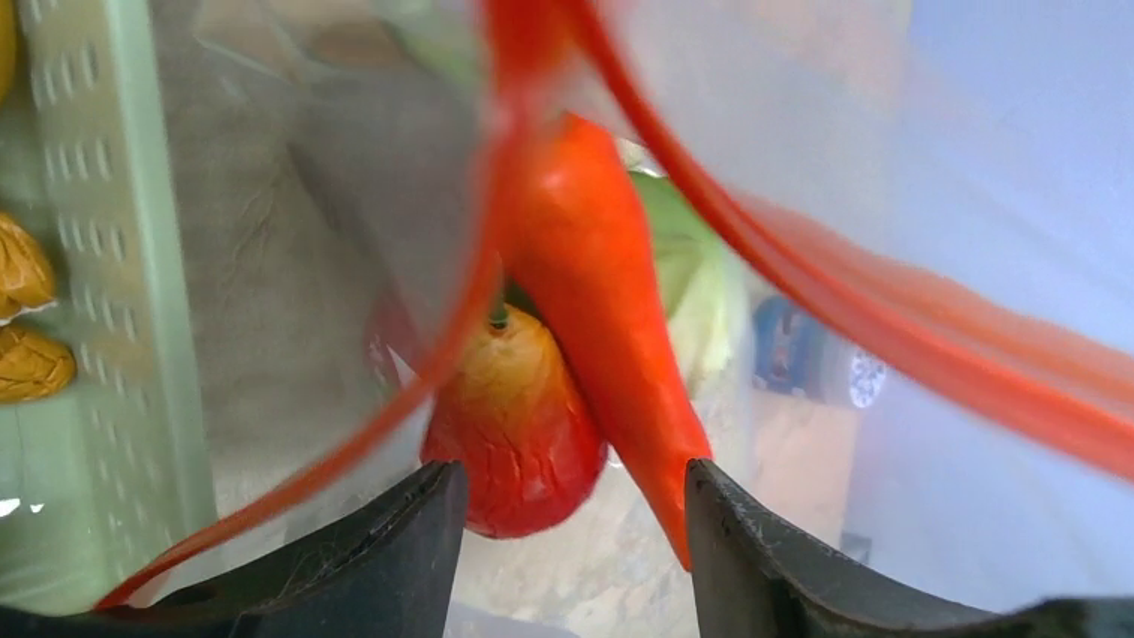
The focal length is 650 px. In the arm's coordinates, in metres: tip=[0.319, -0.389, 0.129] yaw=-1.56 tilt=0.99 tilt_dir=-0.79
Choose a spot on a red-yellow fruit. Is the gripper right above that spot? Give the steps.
Red-yellow fruit: pixel (513, 435)
Where the gripper would land: (497, 442)
Error right in the picture ≈ 0.003 m
Error up in the picture ≈ 0.001 m
Picture right, in the arm's axes = (cos(yaw), sin(yaw)) = (cos(-1.56), sin(-1.56)) = (0.011, -1.000)
Picture up, in the arm's axes = (-sin(yaw), cos(yaw)) = (1.000, 0.011)
Move = error right × picture right + error up × picture up = 0.003 × (0.011, -1.000) + 0.001 × (1.000, 0.011) = (0.001, -0.003) m
Target = tip + move = (0.319, -0.389) + (0.001, -0.003) = (0.320, -0.392) m
Length of the move = √(0.001² + (-0.003)²) = 0.003 m
Lined up (within 0.02 m)? 0.003 < 0.02, so yes
